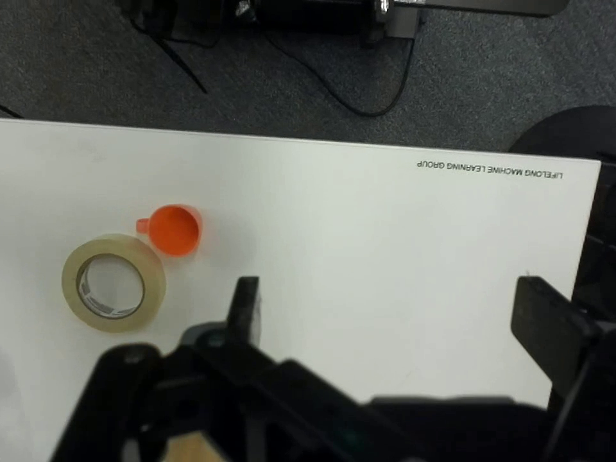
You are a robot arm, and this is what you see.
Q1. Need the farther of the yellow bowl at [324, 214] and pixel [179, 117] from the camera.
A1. Not visible

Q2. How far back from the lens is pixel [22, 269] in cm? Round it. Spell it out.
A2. Fifty-six centimetres

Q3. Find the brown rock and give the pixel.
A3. Not in the image

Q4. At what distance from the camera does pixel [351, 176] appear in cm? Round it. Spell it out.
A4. Fifty-three centimetres

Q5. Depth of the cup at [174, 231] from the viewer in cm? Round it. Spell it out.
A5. Fifty-three centimetres

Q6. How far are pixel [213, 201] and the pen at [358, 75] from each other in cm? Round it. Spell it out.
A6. Pen not found

